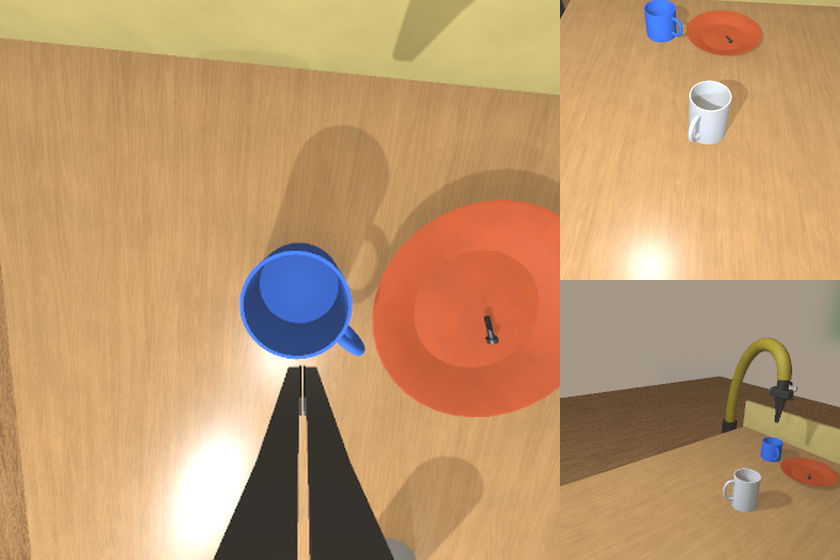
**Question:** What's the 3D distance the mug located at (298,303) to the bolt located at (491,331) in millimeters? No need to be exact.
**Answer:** 204

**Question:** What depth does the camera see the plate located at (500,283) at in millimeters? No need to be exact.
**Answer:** 290

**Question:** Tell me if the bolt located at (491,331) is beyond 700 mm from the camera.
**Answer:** no

